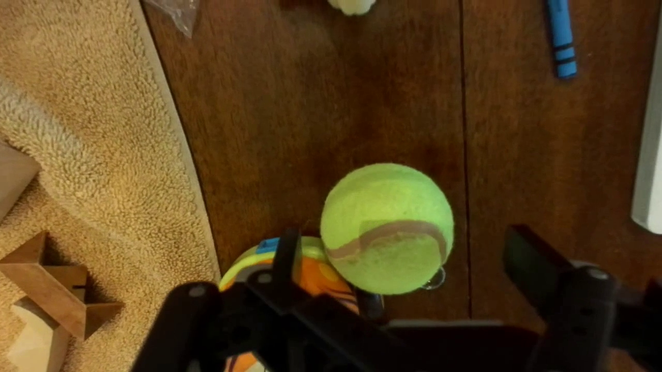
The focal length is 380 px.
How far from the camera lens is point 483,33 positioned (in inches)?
7.30

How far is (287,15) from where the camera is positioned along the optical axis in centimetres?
18.6

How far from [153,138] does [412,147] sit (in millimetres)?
138

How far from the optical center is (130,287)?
0.228 m

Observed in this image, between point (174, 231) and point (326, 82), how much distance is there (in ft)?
0.387

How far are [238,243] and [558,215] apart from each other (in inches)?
7.18

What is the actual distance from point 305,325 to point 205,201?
146mm

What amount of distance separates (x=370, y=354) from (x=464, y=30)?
165 millimetres

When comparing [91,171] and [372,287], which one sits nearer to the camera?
[372,287]

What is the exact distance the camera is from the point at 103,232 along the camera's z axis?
0.214 meters

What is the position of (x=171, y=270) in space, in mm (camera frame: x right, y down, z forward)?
(-94, 48, 221)

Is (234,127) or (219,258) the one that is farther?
(219,258)

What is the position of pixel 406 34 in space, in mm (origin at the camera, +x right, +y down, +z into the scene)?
(36, -76, 187)

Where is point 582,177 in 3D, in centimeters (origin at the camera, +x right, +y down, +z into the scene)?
(13.4, -0.6, 20.5)

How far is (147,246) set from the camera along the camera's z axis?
0.216 metres

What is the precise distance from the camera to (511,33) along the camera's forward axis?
18.5cm

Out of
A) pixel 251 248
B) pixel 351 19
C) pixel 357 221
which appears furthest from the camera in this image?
pixel 251 248

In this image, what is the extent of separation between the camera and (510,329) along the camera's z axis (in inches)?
3.73

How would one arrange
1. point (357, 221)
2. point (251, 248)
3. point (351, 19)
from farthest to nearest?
point (251, 248) → point (351, 19) → point (357, 221)

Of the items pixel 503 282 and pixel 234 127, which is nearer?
pixel 234 127

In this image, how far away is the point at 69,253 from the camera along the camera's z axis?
0.221 meters

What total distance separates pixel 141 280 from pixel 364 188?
0.501ft

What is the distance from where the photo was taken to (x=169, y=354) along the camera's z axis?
85mm
